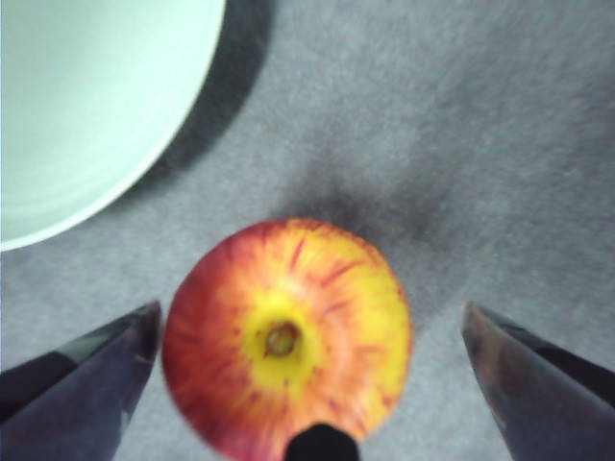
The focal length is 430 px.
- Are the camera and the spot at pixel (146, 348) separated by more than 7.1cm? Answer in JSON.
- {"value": true}
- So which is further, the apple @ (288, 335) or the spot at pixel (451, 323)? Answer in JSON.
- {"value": "spot at pixel (451, 323)"}
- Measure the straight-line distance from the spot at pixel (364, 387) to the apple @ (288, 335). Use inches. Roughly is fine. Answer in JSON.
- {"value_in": 1}
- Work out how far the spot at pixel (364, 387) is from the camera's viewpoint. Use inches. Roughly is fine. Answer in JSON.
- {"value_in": 4}
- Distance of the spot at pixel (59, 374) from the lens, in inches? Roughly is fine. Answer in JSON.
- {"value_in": 3}
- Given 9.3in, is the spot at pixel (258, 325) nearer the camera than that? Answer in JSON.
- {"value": true}
